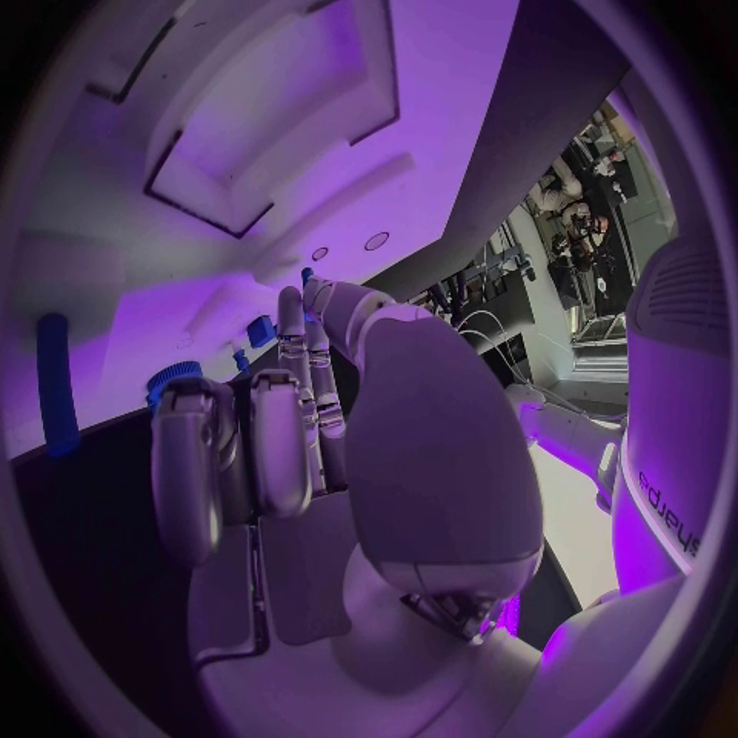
### Which one is farther, camera-wise: point column 426, row 251 or point column 297, row 188? Reply in plain English.
Between point column 426, row 251 and point column 297, row 188, the greater distance from the camera belongs to point column 426, row 251.

### How far is point column 446, row 251 from me, looking through this camera? Reply in plain English.
The camera sees point column 446, row 251 at a depth of 32.0 centimeters.

### Depth to point column 483, row 283, please. Reply in plain English.
Along the camera's viewing axis, point column 483, row 283 is 123.6 centimeters out.

### Identify whichever of point column 457, row 202 and point column 319, row 202 lies farther from the camera. Reply in plain English.
Of the pair point column 457, row 202 and point column 319, row 202, the one farther out is point column 457, row 202.

### Report the depth value at point column 354, row 166. Reply in plain English.
Point column 354, row 166 sits 8.3 centimeters from the camera.

